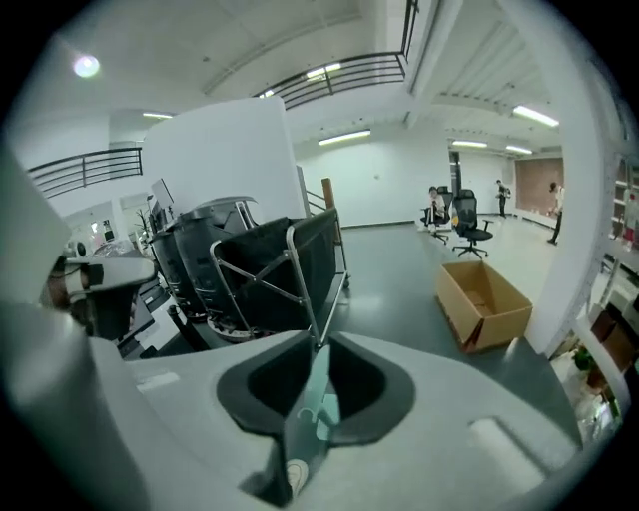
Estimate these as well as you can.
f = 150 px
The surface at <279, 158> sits 1.24 m from the camera.
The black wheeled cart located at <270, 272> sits 0.63 m from the camera.
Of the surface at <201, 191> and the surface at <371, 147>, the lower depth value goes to the surface at <201, 191>.
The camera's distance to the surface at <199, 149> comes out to 1.30 m.
